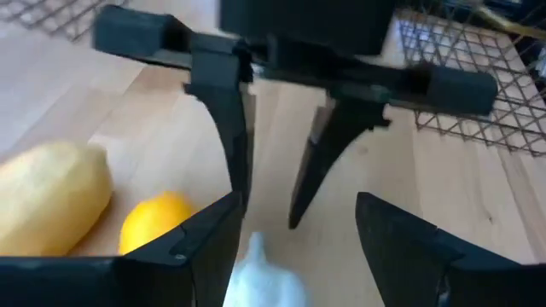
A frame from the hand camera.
> For the fruit near (55, 179) to have a smaller x coordinate than the yellow lemon, which way must the x-axis increase across the image: right or left? Return JSON.
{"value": "right"}
> With zero at the image's left edge, would a horizontal ruler reading at the yellow lemon exceed one at the fruit near (55, 179)? Return JSON.
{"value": "yes"}
